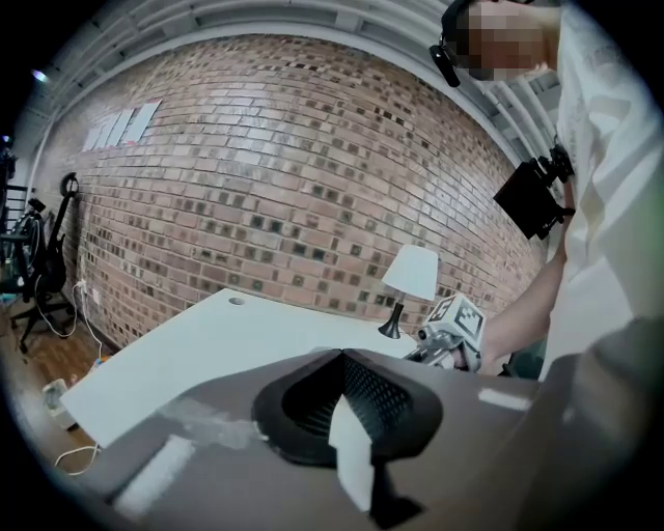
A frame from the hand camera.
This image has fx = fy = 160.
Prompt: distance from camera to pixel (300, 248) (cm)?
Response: 59.8

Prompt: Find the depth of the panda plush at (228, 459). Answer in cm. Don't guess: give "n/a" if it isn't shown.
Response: n/a

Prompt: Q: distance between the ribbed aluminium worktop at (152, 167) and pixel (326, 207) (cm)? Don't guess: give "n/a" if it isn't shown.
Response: n/a

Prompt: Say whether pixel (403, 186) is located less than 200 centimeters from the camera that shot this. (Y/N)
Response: Y

